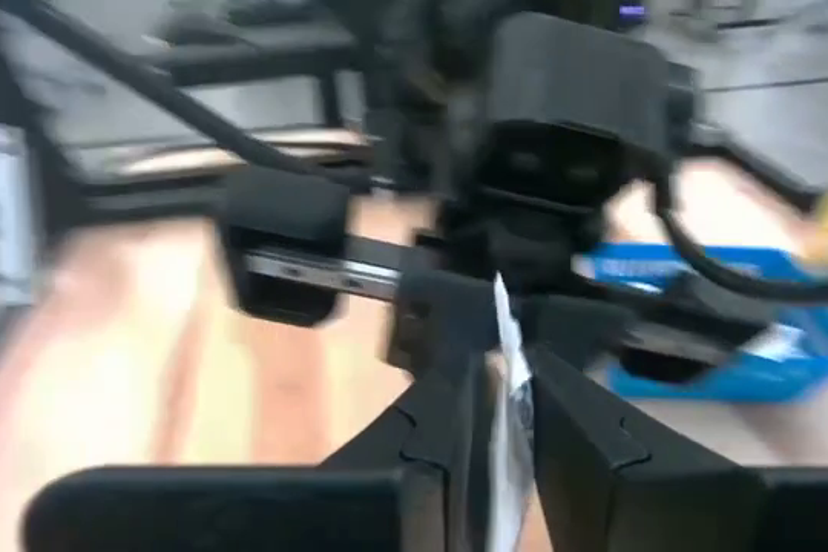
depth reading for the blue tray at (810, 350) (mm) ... 303
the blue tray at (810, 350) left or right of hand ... right
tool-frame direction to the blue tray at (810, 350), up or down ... down
